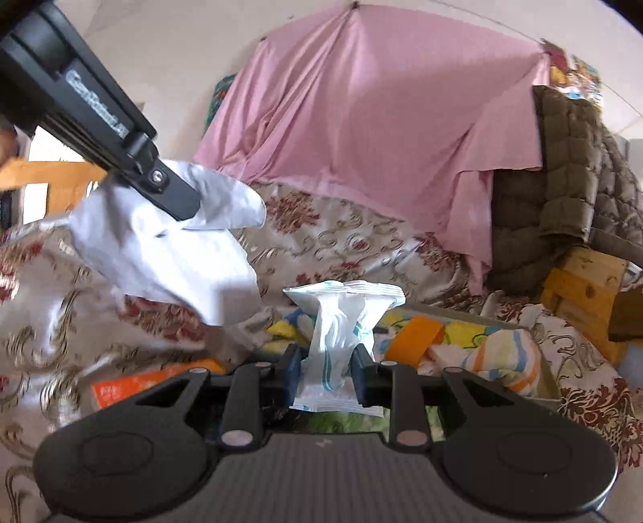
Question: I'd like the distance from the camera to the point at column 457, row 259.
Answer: Depth: 0.688 metres.

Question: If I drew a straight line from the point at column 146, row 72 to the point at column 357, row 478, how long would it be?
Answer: Estimated: 1.873 metres.

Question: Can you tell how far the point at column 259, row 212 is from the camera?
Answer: I'd say 0.163 metres.

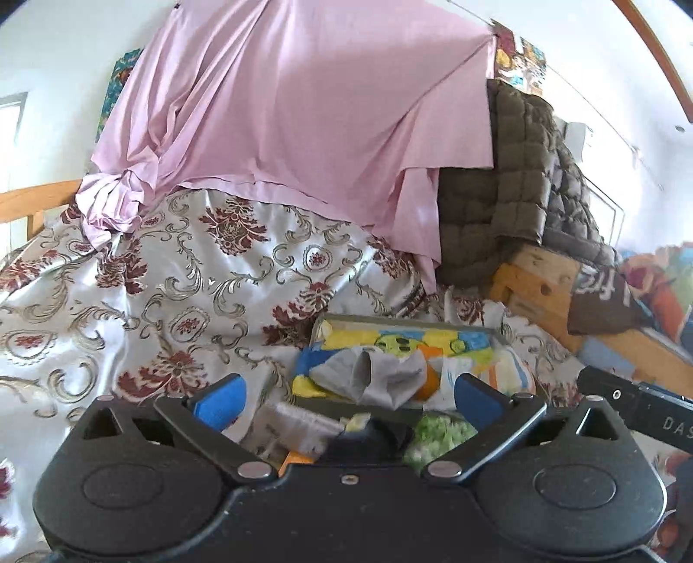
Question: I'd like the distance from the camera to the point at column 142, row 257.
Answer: Depth: 0.492 metres.

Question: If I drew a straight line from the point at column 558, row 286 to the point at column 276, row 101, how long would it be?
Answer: Estimated: 0.941 metres.

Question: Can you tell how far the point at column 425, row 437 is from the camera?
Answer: I'd say 0.313 metres.

